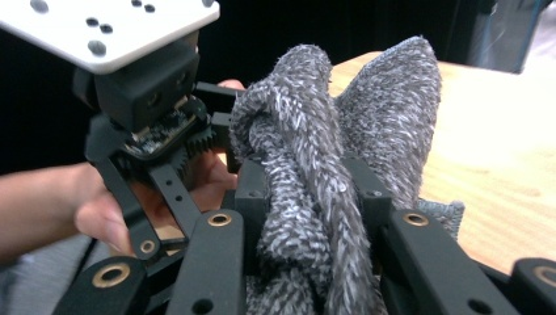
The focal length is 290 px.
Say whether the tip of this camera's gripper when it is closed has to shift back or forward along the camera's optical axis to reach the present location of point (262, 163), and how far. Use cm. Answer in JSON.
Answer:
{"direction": "back", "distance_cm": 2.5}

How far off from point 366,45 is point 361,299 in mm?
1536

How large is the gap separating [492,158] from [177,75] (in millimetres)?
322

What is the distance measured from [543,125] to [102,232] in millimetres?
440

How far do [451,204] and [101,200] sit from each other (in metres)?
0.267

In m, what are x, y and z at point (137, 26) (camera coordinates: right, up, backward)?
(-0.054, 0.050, -0.108)

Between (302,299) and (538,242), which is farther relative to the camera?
(538,242)

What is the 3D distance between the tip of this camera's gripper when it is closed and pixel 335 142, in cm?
2.9

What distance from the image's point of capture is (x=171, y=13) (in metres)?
0.118

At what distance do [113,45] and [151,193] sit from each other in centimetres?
7.7

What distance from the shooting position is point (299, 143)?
8.4cm

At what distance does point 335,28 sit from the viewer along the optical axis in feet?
4.247

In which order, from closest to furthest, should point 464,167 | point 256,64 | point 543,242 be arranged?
point 543,242 < point 464,167 < point 256,64

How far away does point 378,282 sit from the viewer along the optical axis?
0.073 meters

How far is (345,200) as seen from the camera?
7.4 cm

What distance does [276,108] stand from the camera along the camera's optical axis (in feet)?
0.300

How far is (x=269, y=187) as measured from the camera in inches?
3.18

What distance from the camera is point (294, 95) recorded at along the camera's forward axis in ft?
0.298

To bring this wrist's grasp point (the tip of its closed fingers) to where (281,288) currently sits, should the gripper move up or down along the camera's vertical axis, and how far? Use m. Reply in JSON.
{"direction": "down", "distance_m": 0.025}

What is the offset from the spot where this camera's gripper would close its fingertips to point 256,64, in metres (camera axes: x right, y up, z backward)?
(-0.092, 0.373, -1.019)

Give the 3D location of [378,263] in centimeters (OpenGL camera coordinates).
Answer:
(2.7, -2.8, -7.6)

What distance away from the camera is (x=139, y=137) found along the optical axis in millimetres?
140

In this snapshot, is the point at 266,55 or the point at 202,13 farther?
the point at 266,55

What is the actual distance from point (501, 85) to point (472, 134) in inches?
5.99

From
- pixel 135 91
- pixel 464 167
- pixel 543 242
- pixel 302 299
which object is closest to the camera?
pixel 302 299

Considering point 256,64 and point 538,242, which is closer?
point 538,242

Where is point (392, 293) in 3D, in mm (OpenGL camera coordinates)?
(27, -32, -66)
